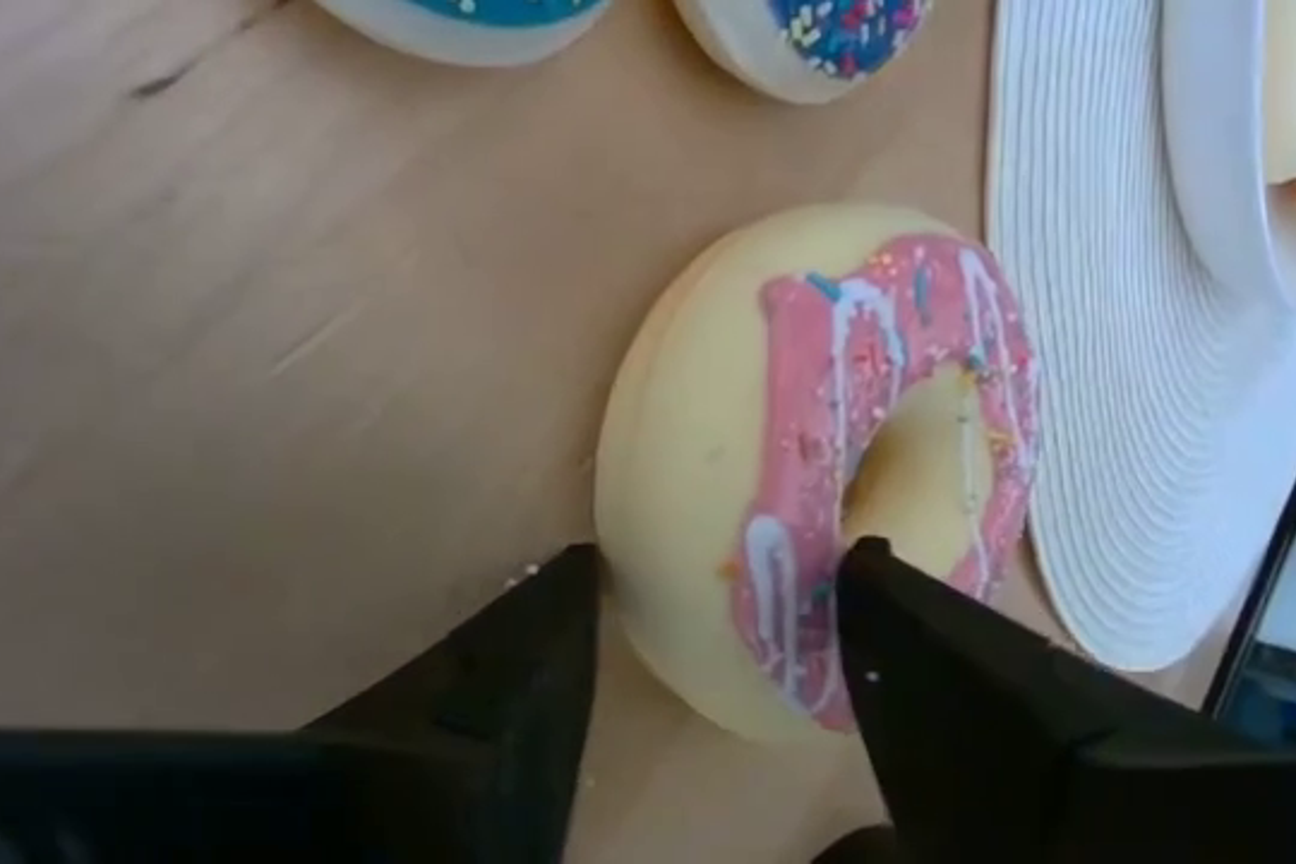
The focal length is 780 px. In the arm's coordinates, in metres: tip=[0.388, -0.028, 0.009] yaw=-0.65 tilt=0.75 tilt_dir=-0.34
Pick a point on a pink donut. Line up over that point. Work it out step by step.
Pink donut: pixel (831, 454)
Where the gripper would land: (693, 576)
Offset right in the image ~ 0.004 m
Offset up in the image ~ 0.019 m
Image right, in the arm's axes = (cos(yaw), sin(yaw)) = (cos(-0.65), sin(-0.65)) = (0.796, -0.605)
Image up, in the arm's axes = (-sin(yaw), cos(yaw)) = (0.605, 0.796)
Move = offset right * image right + offset up * image up = 0.004 * (0.796, -0.605) + 0.019 * (0.605, 0.796) = (0.015, 0.013) m
Goal = tip + move = (0.388, -0.028) + (0.015, 0.013) = (0.403, -0.015) m
Distance to move = sqrt(0.015**2 + 0.013**2) = 0.01985 m
Already lined up (within 0.02 m)? 0.01985 < 0.02, so yes
